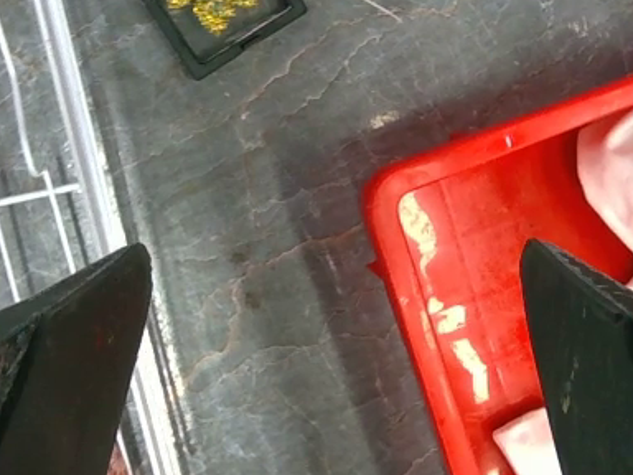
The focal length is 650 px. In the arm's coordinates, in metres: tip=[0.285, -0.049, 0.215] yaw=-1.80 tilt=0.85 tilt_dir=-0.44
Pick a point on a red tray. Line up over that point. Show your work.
Red tray: at (454, 211)
Going straight down, the gripper lands at: (251, 183)
Gap right in the picture: about 0.115 m
Gap up in the picture: about -0.019 m
Picture right, in the arm's axes = (cos(yaw), sin(yaw)) = (cos(-1.80), sin(-1.80)) = (-0.227, -0.974)
Picture up, in the arm's axes = (-sin(yaw), cos(yaw)) = (0.974, -0.227)
Move = gap right * picture right + gap up * picture up = 0.115 * (-0.227, -0.974) + (-0.019) * (0.974, -0.227) = (-0.045, -0.108) m
Target = tip + move = (0.285, -0.049) + (-0.045, -0.108) = (0.240, -0.157) m
Distance to move = sqrt((-0.045)^2 + (-0.108)^2) = 0.117 m
Lined up already (within 0.02 m)? 0.117 >= 0.02, so no
